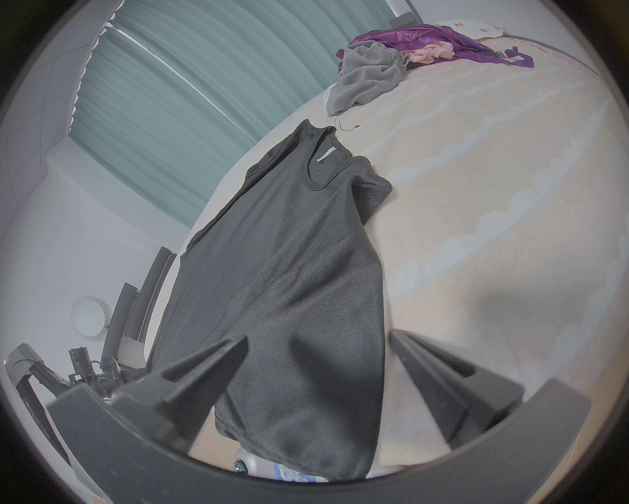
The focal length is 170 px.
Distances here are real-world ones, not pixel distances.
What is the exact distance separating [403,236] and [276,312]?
0.105m

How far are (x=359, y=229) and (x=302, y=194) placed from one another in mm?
126

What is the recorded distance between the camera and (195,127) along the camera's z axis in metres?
1.115

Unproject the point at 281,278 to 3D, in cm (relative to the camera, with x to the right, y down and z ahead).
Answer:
(-2.6, 2.1, 13.2)

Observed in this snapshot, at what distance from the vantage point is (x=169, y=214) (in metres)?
1.921

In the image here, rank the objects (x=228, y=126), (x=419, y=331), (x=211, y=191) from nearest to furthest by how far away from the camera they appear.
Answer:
(x=419, y=331) → (x=228, y=126) → (x=211, y=191)

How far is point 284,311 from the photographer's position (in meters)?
0.118

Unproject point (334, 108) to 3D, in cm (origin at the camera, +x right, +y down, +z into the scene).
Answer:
(4.6, -31.2, 30.0)

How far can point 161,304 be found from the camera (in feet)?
1.747

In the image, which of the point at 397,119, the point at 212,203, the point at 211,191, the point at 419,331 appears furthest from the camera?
the point at 211,191

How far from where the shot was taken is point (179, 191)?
1.658m

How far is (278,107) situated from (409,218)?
1.545 meters

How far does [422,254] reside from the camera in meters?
0.089

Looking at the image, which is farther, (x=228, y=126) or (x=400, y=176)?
(x=228, y=126)

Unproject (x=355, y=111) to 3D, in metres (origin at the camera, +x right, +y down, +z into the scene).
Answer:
(0.082, -0.280, 0.274)

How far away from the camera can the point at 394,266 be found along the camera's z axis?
0.098 m

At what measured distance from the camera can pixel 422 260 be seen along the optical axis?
0.288 feet

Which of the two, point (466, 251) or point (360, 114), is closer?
point (466, 251)

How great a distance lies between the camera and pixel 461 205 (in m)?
0.086

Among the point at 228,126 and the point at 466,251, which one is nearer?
the point at 466,251

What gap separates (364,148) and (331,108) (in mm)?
233

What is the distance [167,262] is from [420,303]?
2.553 m

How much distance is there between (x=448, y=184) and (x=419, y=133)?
0.291 ft
